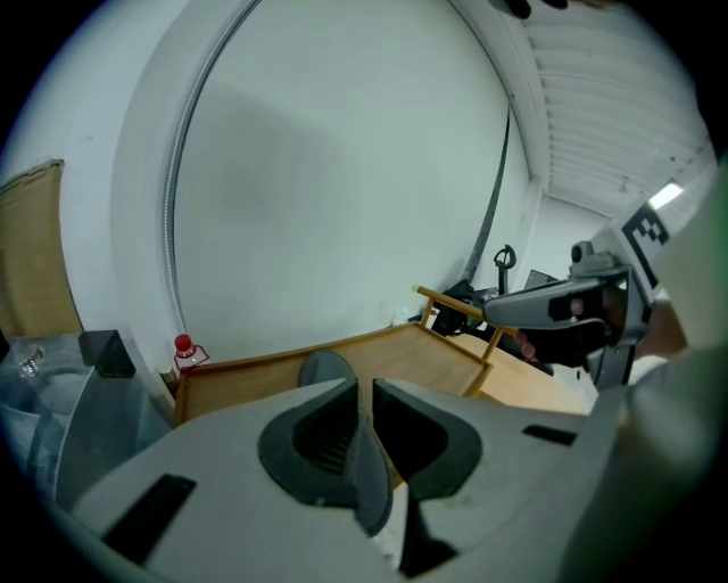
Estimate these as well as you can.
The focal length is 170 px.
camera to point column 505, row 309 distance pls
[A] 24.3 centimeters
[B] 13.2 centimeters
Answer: [B] 13.2 centimeters
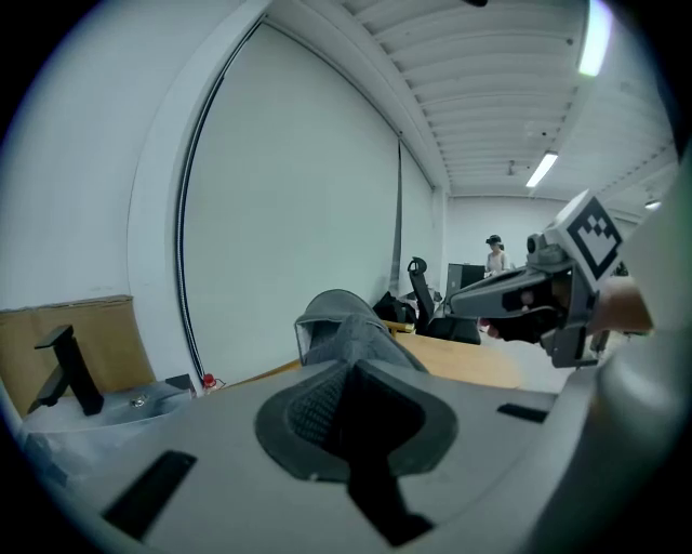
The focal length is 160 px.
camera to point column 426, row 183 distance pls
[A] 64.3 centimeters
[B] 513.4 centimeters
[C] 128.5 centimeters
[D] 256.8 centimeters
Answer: [D] 256.8 centimeters
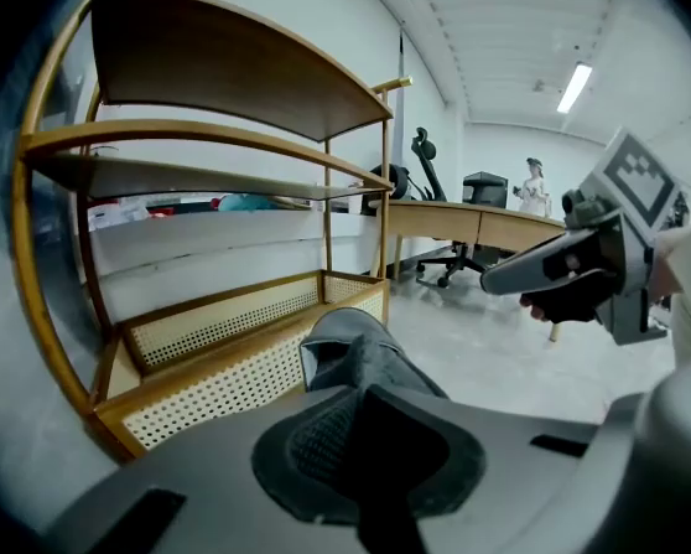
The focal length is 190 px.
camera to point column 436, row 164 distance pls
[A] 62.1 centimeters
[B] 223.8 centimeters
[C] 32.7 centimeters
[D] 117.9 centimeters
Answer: [B] 223.8 centimeters
